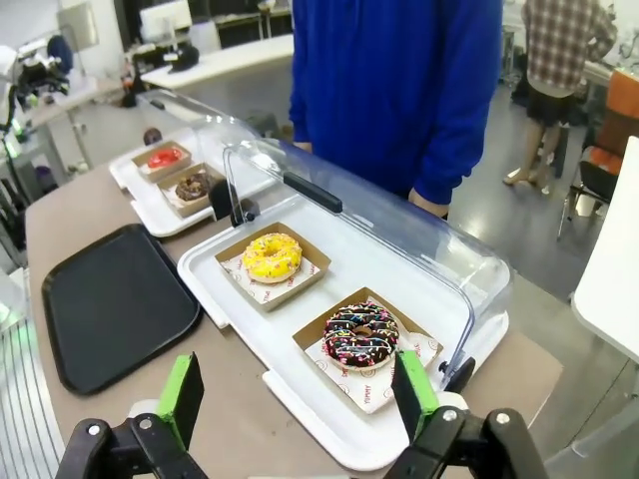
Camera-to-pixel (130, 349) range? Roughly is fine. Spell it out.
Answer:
four hundred seventy-two millimetres
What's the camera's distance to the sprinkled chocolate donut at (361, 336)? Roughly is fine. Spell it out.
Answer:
four hundred twenty-eight millimetres
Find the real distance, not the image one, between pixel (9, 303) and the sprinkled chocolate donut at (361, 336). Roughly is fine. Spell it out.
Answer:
eight hundred ninety-eight millimetres
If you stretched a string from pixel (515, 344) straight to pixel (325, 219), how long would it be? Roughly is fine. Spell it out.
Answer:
three hundred ninety-five millimetres
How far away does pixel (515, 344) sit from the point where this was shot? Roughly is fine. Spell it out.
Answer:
four hundred forty millimetres
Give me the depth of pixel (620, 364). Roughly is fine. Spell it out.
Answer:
one thousand one hundred fifteen millimetres
